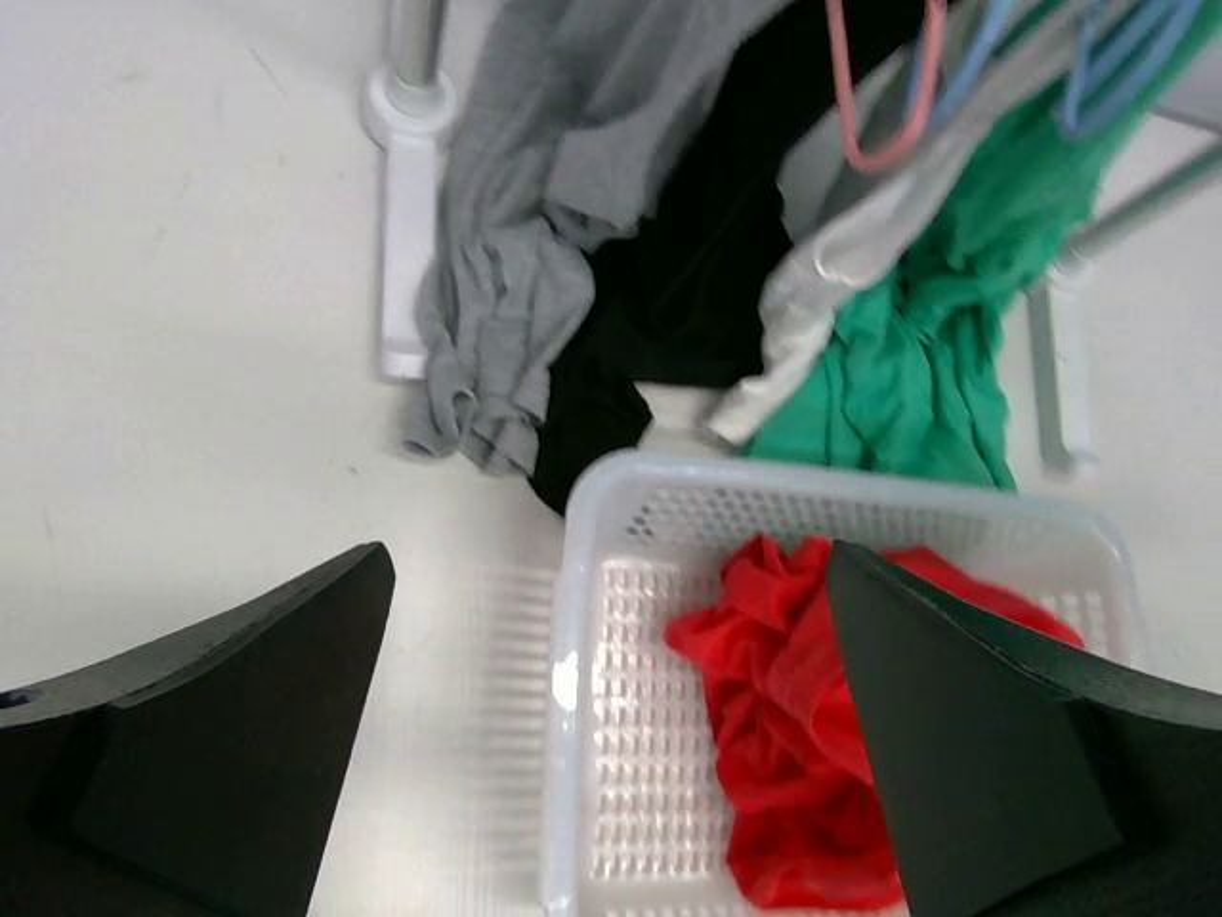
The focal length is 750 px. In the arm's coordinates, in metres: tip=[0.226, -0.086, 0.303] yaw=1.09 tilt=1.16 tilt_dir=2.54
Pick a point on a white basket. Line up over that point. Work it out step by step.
White basket: at (634, 803)
Going straight down, the gripper lands at: (477, 628)
Error right in the picture ≈ 0.095 m
Error up in the picture ≈ -0.097 m
Picture right, in the arm's axes = (cos(yaw), sin(yaw)) = (cos(1.09), sin(1.09)) = (0.462, 0.887)
Picture up, in the arm's axes = (-sin(yaw), cos(yaw)) = (-0.887, 0.462)
Move = error right × picture right + error up × picture up = 0.095 × (0.462, 0.887) + (-0.097) × (-0.887, 0.462) = (0.130, 0.039) m
Goal = tip + move = (0.226, -0.086) + (0.130, 0.039) = (0.356, -0.047) m
Length of the move = √(0.130² + 0.039²) = 0.136 m
Lined up before the move (within 0.02 m)? 0.136 ≥ 0.02, so no
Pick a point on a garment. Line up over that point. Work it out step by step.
Garment: at (808, 839)
Going straight down, the gripper lands at: (477, 628)
Error right in the picture ≈ 0.176 m
Error up in the picture ≈ -0.111 m
Picture right, in the arm's axes = (cos(yaw), sin(yaw)) = (cos(1.09), sin(1.09)) = (0.462, 0.887)
Picture up, in the arm's axes = (-sin(yaw), cos(yaw)) = (-0.887, 0.462)
Move = error right × picture right + error up × picture up = 0.176 × (0.462, 0.887) + (-0.111) × (-0.887, 0.462) = (0.180, 0.105) m
Goal = tip + move = (0.226, -0.086) + (0.180, 0.105) = (0.406, 0.019) m
Length of the move = √(0.180² + 0.105²) = 0.208 m
Lined up before the move (within 0.02 m)? 0.208 ≥ 0.02, so no
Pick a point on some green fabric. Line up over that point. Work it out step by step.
Green fabric: at (902, 396)
Going straight down, the gripper lands at: (477, 628)
Error right in the picture ≈ 0.266 m
Error up in the picture ≈ 0.150 m
Picture right, in the arm's axes = (cos(yaw), sin(yaw)) = (cos(1.09), sin(1.09)) = (0.462, 0.887)
Picture up, in the arm's axes = (-sin(yaw), cos(yaw)) = (-0.887, 0.462)
Move = error right × picture right + error up × picture up = 0.266 × (0.462, 0.887) + 0.150 × (-0.887, 0.462) = (-0.010, 0.305) m
Goal = tip + move = (0.226, -0.086) + (-0.010, 0.305) = (0.216, 0.219) m
Length of the move = √((-0.010)² + 0.305²) = 0.305 m
Lined up before the move (within 0.02 m)? 0.305 ≥ 0.02, so no
